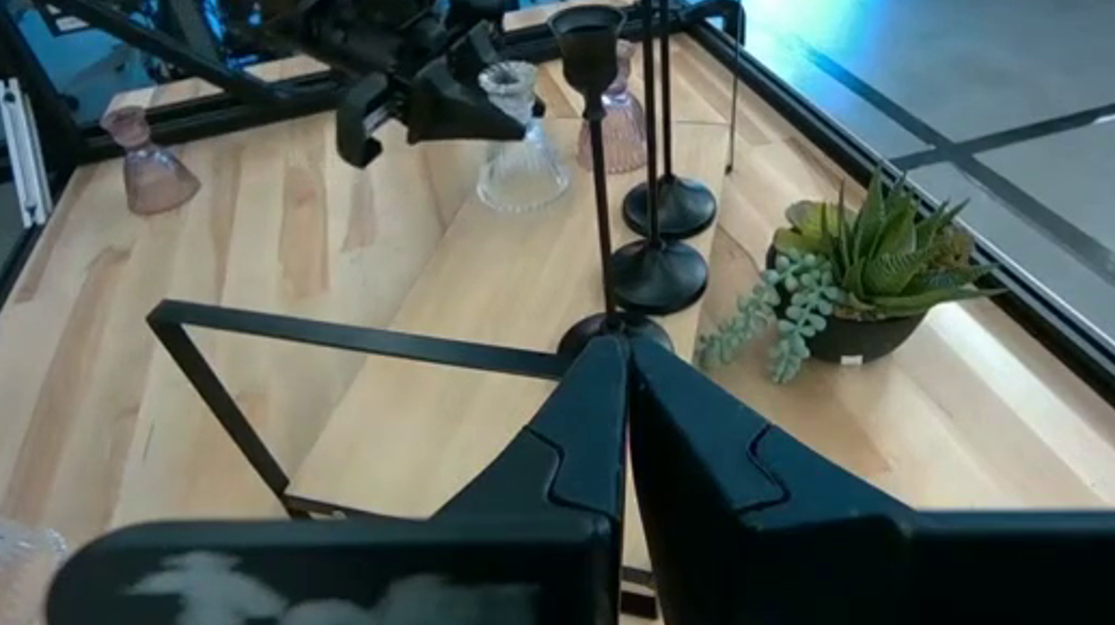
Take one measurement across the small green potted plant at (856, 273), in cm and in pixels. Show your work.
Actual size ~ 14.7 cm
Edges: (730, 319), (969, 233)
Apparent size = sqrt((969 - 730)**2 + (319 - 233)**2) = 254 px
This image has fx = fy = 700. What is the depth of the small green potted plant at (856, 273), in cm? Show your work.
Depth = focal length * actual size / apparent size = 700 * 14.7 / 254 = 40.5 cm
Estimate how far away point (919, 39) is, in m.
2.65
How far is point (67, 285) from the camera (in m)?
0.60
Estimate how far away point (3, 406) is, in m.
0.50
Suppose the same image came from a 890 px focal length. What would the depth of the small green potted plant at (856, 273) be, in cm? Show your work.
Depth = focal length * actual size / apparent size = 890 * 14.7 / 254 = 51.5 cm
